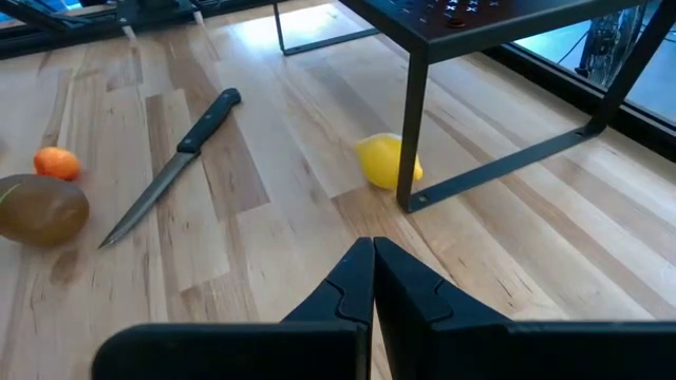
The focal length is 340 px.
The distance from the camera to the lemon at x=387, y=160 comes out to 262 millimeters.
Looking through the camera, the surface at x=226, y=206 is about 280 millimeters away.
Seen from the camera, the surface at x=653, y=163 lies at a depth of 290 millimeters.
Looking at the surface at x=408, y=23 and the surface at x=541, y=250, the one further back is the surface at x=541, y=250.
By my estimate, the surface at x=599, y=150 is 305 millimeters from the camera.
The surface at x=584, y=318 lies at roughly 205 millimeters from the camera.
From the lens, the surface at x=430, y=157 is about 309 millimeters away.
